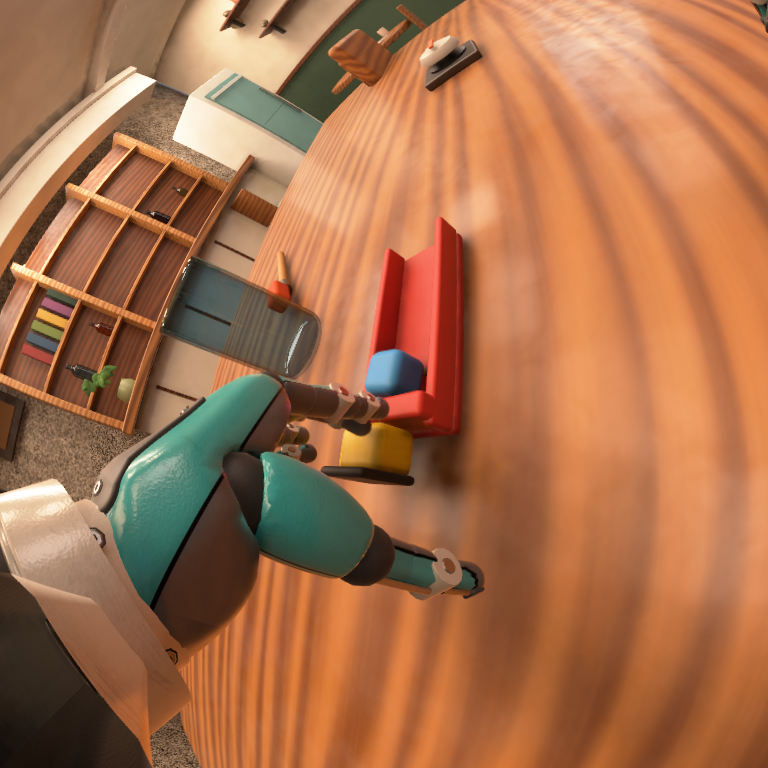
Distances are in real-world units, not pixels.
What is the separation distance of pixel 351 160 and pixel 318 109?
4421 millimetres

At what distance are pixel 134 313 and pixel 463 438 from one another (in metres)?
2.954

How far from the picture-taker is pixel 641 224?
0.382 ft

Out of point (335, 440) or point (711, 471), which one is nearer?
point (711, 471)

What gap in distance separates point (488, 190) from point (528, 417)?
17.3 centimetres

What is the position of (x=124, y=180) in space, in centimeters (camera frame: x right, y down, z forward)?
(-250.1, -196.1, 209.2)

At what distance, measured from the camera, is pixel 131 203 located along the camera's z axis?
2157 millimetres

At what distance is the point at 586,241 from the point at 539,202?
0.164ft

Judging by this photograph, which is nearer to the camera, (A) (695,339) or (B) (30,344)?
(A) (695,339)

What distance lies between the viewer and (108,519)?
34 millimetres

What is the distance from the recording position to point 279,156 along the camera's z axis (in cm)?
237.8

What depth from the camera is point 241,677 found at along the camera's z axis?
0.839 feet

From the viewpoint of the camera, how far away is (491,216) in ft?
0.656

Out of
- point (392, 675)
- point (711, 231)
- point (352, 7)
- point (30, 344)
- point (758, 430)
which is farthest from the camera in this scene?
point (352, 7)

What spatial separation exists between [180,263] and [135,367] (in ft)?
3.383

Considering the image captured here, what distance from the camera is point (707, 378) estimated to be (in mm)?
83

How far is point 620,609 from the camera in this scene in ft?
0.266

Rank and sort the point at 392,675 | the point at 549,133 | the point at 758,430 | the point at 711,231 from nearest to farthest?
the point at 758,430 < the point at 711,231 < the point at 392,675 < the point at 549,133

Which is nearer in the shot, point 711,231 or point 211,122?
point 711,231

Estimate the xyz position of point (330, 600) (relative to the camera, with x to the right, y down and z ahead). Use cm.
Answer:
(-3.7, 15.2, 19.8)

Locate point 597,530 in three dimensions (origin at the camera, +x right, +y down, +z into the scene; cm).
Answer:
(8.2, 5.6, 10.1)

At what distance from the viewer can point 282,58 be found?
101.79 inches

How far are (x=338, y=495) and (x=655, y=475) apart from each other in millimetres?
114
